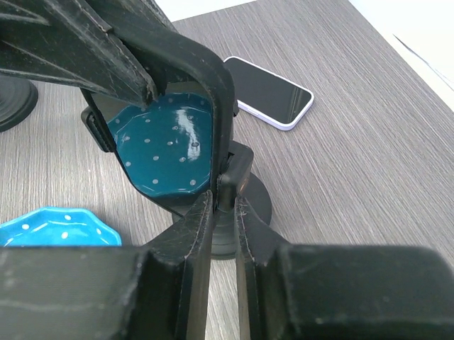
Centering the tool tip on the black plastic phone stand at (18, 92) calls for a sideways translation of 32.2 centimeters left.
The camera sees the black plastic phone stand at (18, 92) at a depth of 42.3 centimeters.
